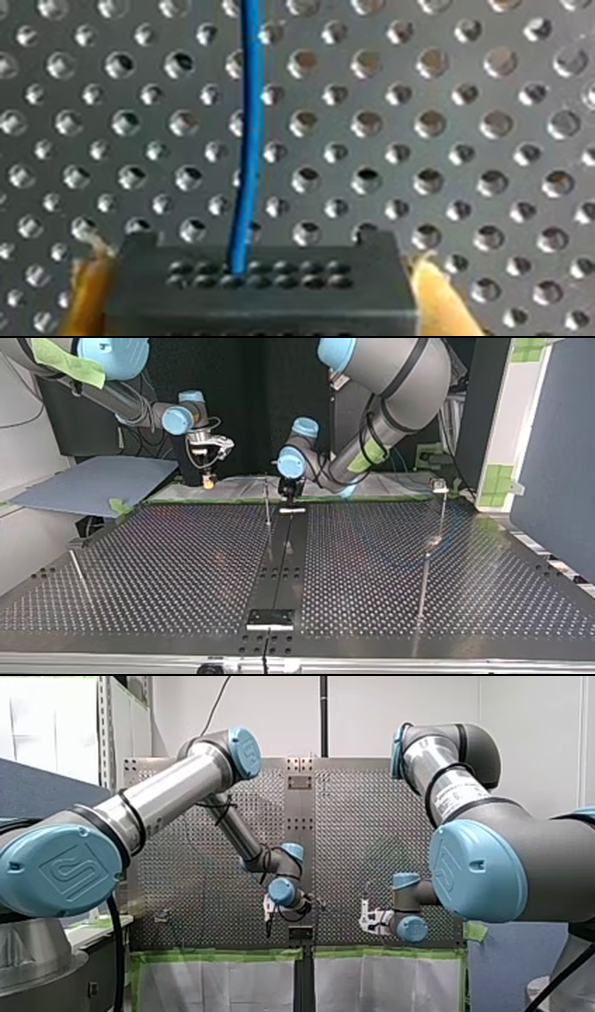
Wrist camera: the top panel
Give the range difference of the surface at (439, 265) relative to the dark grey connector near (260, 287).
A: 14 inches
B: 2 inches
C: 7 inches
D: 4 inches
C
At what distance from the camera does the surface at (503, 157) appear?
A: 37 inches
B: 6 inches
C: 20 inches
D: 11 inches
D
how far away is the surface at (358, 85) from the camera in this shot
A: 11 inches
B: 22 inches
A
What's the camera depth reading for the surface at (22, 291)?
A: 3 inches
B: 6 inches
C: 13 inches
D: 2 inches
C
